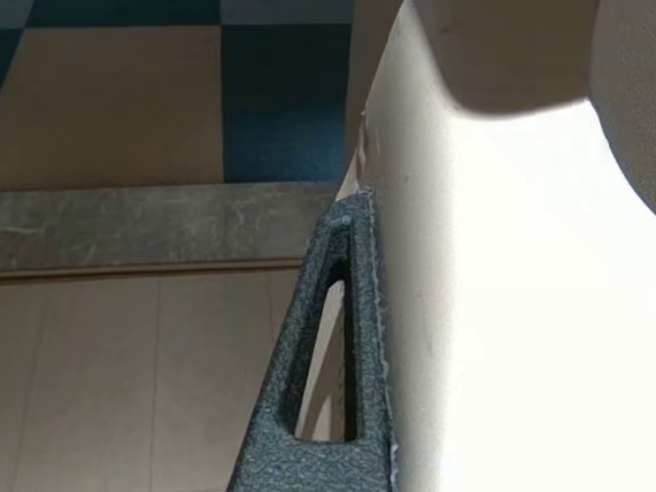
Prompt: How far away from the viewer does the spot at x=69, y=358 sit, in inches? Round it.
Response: 49 in

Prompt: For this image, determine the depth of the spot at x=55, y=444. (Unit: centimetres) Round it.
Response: 113 cm

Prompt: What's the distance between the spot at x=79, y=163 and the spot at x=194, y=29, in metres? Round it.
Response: 0.65 m

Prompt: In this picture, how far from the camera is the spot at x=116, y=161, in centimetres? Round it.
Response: 163 cm

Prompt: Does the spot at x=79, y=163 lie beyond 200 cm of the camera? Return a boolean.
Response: false

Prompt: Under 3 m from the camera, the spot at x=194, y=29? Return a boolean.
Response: true

